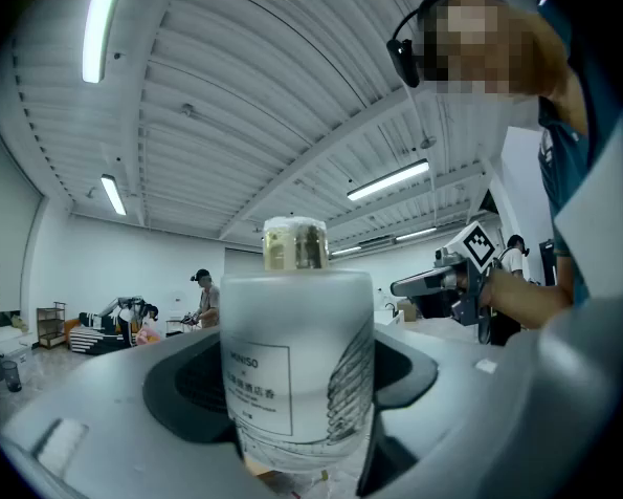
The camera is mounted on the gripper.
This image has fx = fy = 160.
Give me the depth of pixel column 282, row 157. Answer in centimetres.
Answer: ~191.1 centimetres
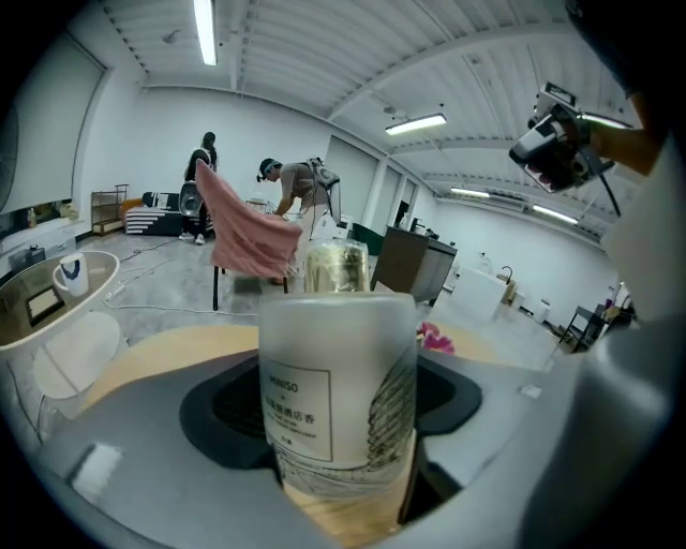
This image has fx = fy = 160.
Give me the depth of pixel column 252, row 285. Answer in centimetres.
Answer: ~130.6 centimetres
